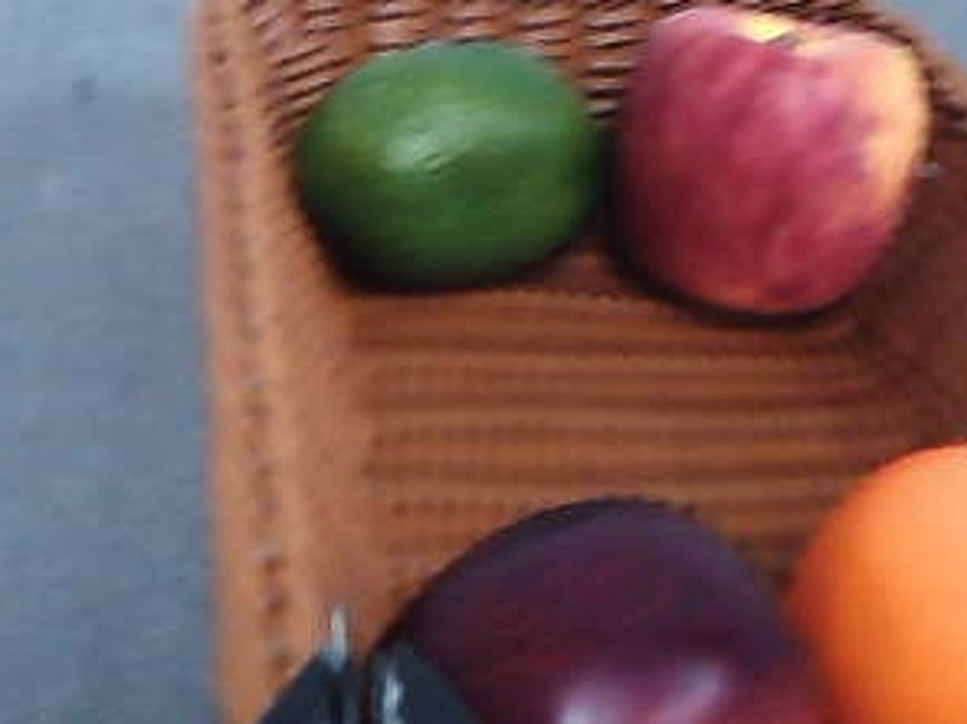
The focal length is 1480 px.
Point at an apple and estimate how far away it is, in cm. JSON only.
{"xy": [768, 162], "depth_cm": 33.5}
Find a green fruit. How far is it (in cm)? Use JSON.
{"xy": [450, 162], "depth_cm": 34.0}
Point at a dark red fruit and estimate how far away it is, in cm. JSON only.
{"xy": [631, 686], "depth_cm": 20.5}
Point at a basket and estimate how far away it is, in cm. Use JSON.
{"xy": [598, 424], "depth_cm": 33.8}
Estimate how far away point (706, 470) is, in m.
0.330
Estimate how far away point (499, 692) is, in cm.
20.7
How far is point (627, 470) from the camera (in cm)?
32.7
